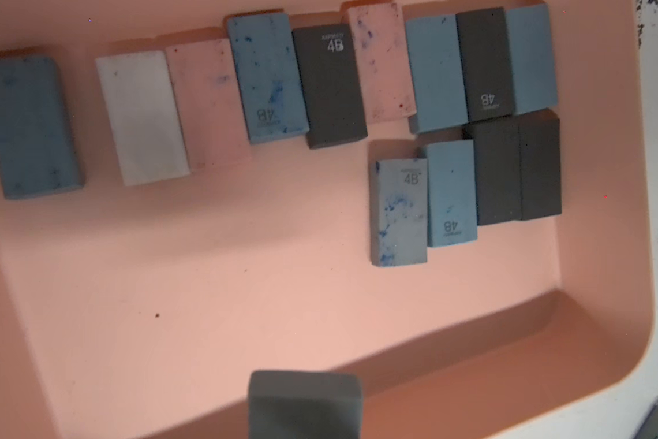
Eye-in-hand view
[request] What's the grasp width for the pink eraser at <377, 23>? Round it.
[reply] approx. 0.02m
